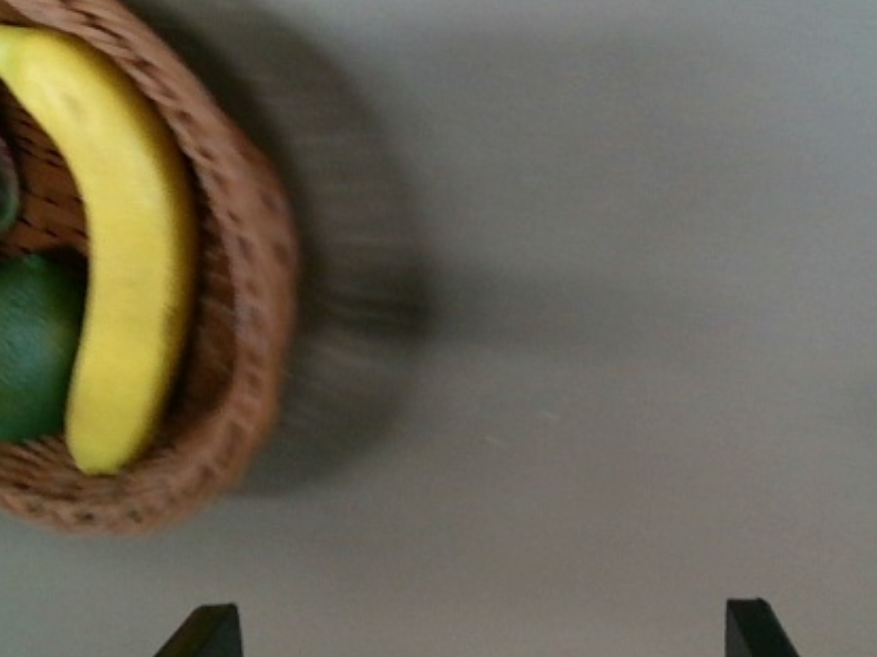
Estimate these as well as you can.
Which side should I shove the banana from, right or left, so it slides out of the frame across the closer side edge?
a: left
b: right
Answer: b
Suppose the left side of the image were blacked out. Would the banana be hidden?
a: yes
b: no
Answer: a
